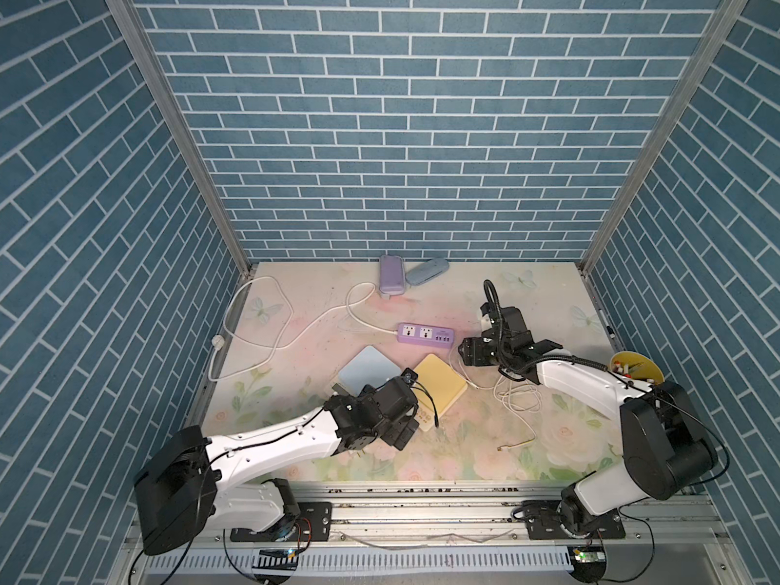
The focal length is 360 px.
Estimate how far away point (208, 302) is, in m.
1.051
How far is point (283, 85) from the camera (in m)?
0.830
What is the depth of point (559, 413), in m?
0.910
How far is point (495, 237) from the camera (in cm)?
118.2
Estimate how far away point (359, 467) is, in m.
0.825
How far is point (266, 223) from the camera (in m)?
1.129
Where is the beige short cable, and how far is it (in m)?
(530, 440), 0.860 m
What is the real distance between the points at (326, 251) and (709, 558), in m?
1.222
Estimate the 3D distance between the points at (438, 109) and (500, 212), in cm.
37.2
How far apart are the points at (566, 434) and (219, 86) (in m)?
1.165
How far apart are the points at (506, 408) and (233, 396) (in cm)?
70.5
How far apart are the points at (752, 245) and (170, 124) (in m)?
1.281
